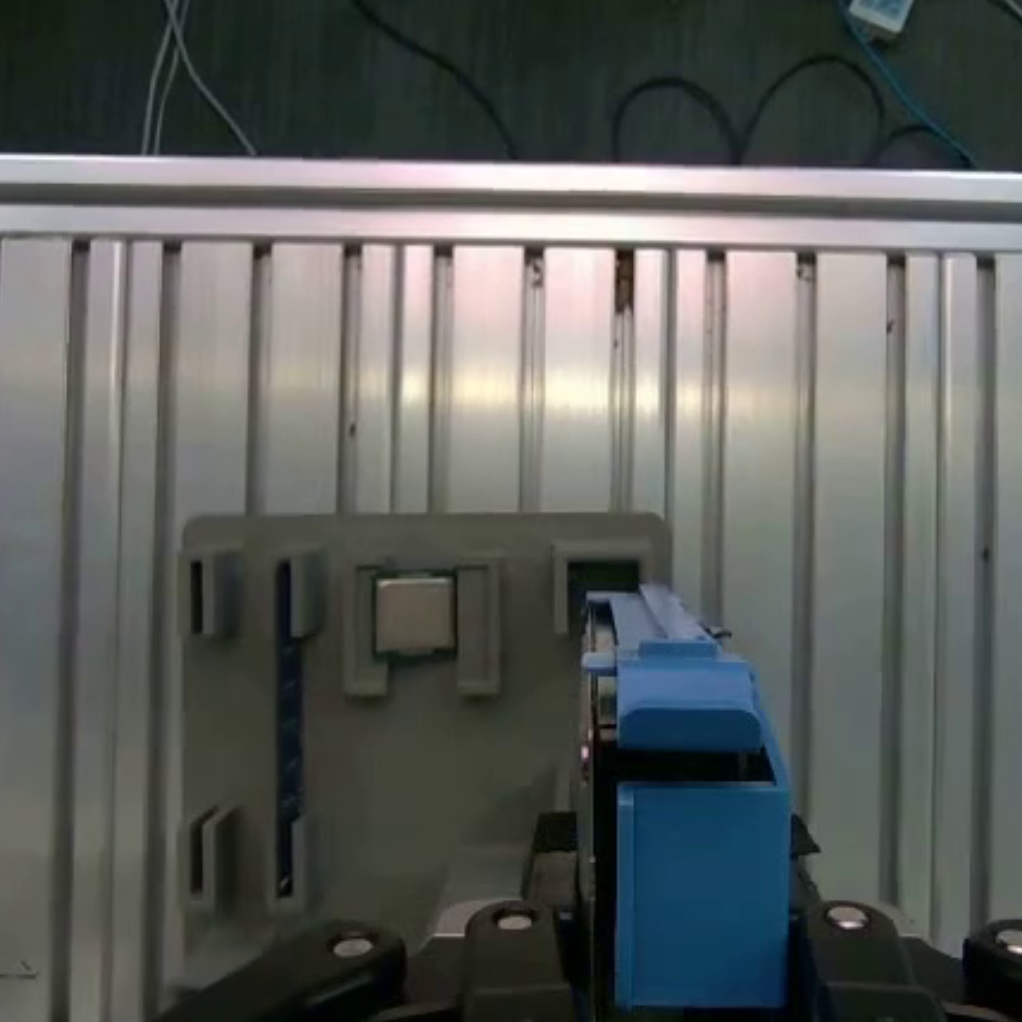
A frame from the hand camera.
Q1. Tell me the width of the square chip in the real world.
A1. about 3.3 cm

Q2. Give me the direct distance from the grey holder plate seen at x=441, y=863 to the disk seen at x=692, y=863.
A2. about 31.8 cm

Q3. Along the viewing direction, how far away is the thin stick?
A3. about 39.1 cm

